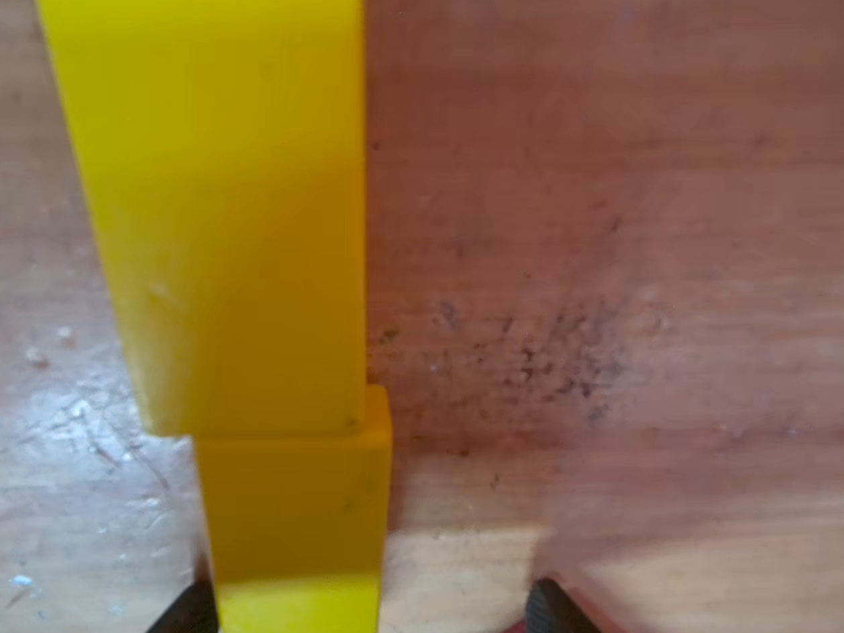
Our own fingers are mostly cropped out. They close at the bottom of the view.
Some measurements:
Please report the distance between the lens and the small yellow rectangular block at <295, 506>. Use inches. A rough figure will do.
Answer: 3 inches.
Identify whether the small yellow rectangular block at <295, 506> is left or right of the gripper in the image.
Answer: Left.
